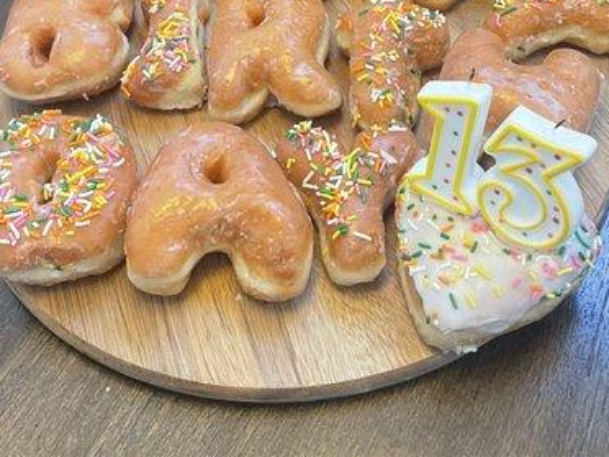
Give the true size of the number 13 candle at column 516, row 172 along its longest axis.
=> Approximately 4.3 inches
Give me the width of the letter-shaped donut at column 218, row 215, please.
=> Approximately 4.2 inches
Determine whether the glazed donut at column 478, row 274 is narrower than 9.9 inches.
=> Yes
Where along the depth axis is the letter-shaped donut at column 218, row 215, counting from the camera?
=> Approximately 32.6 inches
